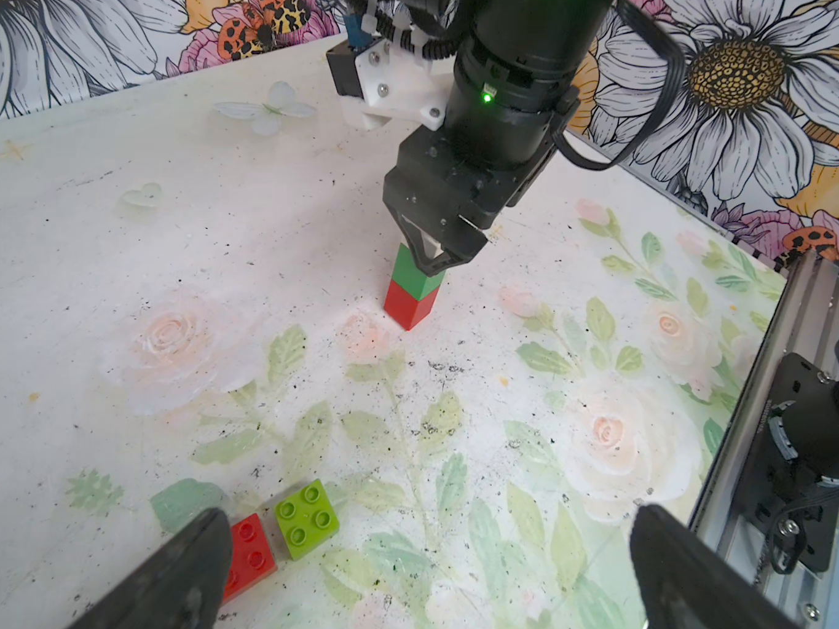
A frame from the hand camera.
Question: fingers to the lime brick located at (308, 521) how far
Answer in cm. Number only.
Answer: 19.2

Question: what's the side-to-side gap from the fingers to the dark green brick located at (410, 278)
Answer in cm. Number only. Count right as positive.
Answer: -2.2

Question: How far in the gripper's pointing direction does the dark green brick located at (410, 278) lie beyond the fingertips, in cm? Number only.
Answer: 24.5

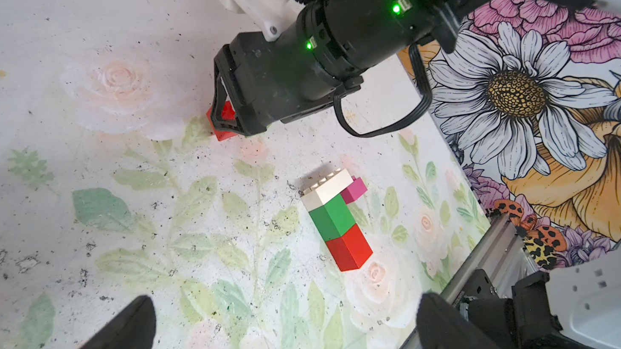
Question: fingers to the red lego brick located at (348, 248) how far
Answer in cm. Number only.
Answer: 24.4

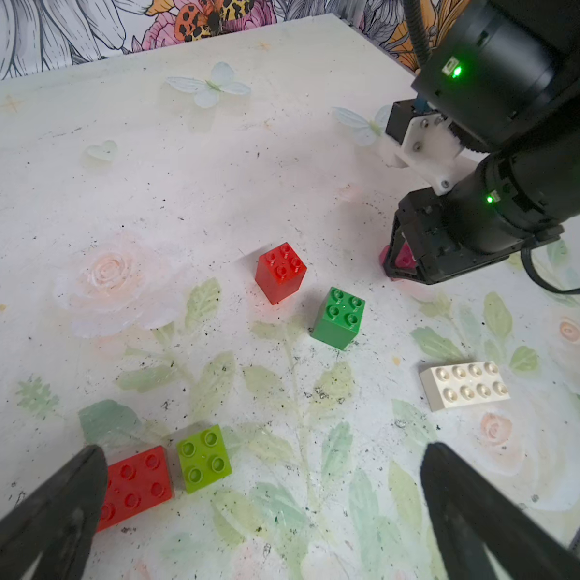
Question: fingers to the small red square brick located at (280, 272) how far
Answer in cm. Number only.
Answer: 19.2

